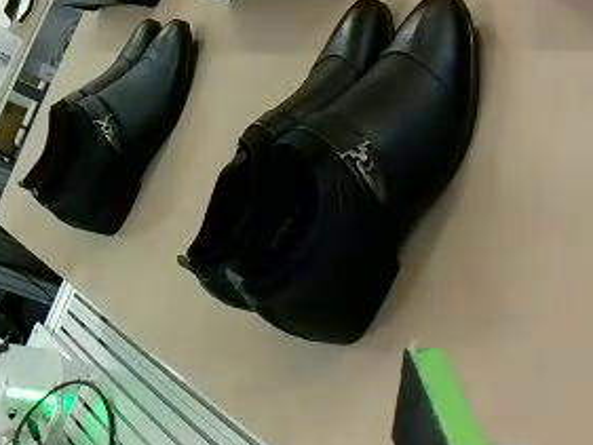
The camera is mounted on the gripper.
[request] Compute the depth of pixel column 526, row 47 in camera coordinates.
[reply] Roughly 51.5 cm.
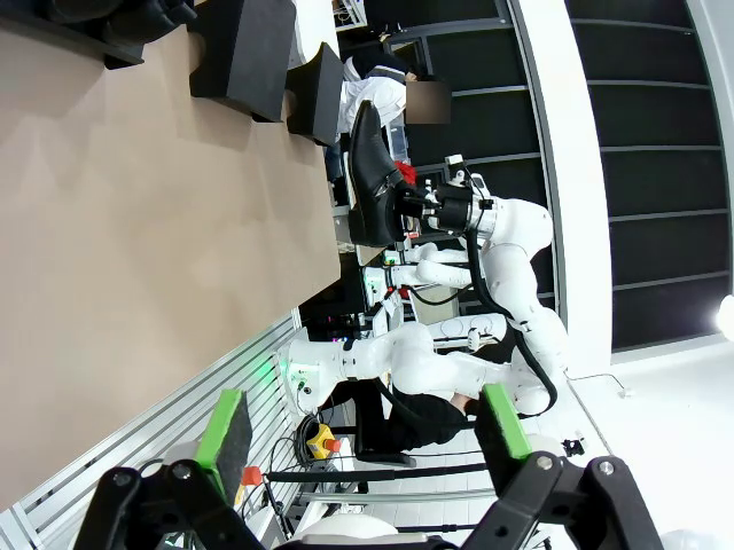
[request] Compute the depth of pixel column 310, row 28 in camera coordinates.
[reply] Roughly 117.2 cm.
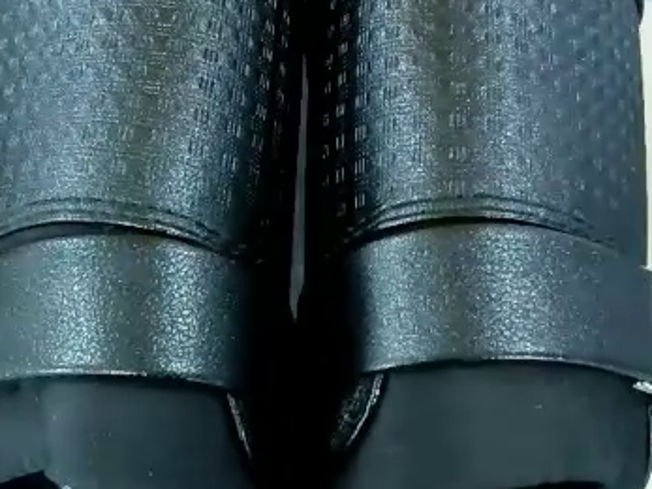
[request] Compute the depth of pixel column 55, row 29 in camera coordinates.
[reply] Roughly 10.0 cm.
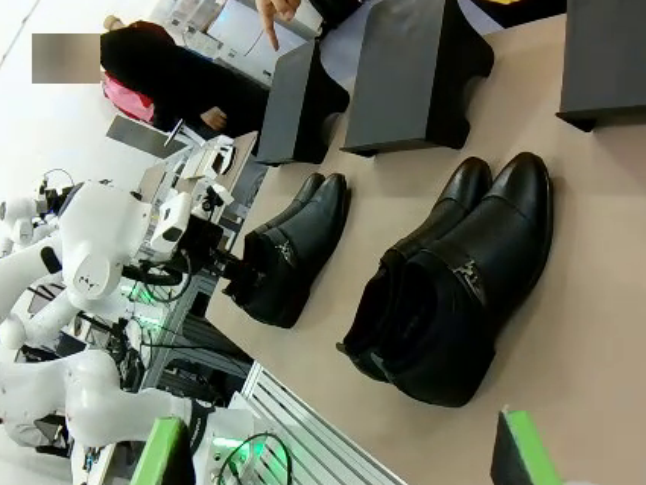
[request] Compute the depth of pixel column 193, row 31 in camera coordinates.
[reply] Roughly 472.9 cm.
